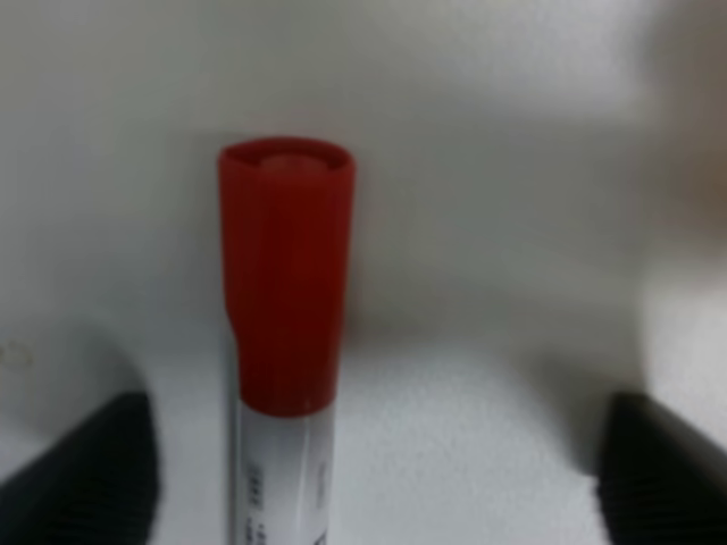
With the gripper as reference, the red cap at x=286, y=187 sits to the left.
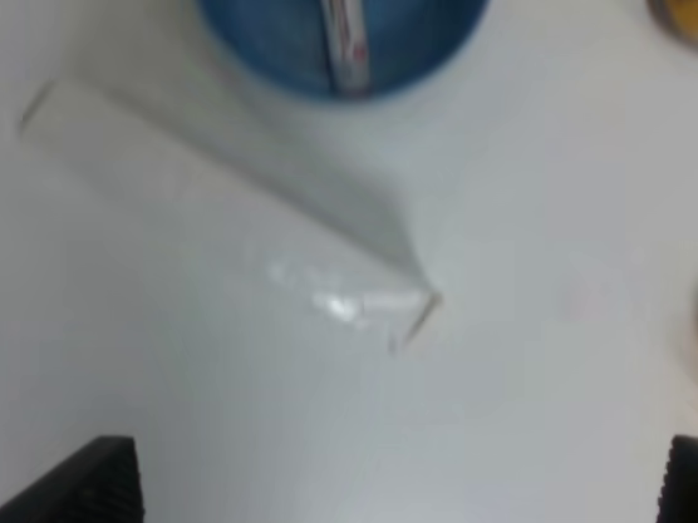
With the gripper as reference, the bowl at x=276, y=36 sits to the left.
